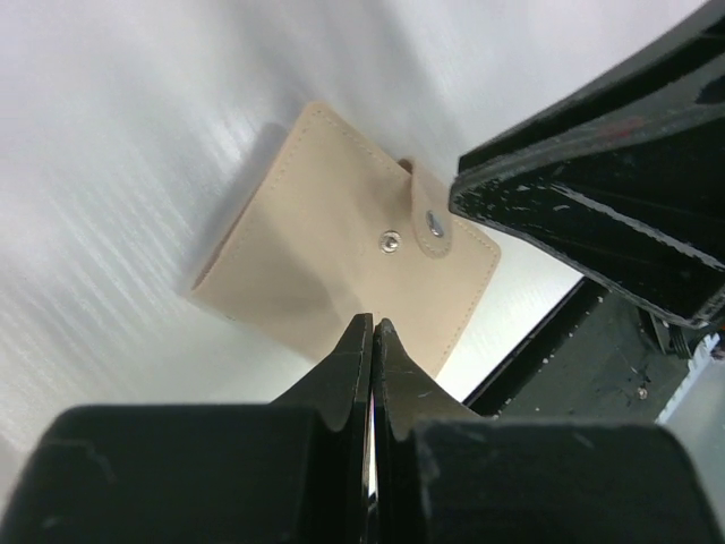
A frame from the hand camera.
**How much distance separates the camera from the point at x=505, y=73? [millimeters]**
207

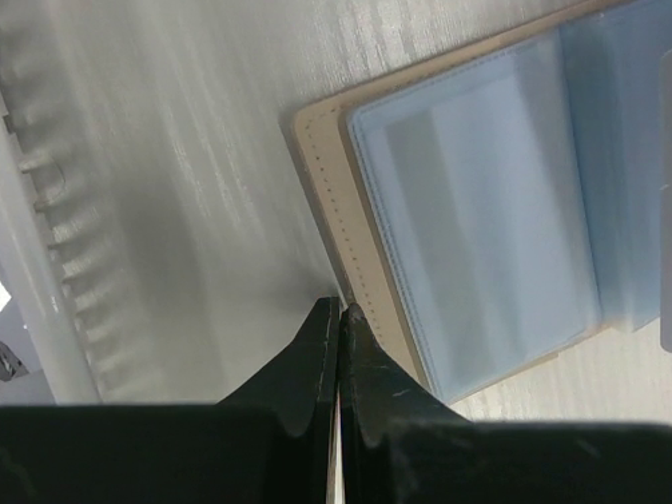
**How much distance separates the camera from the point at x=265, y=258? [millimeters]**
144

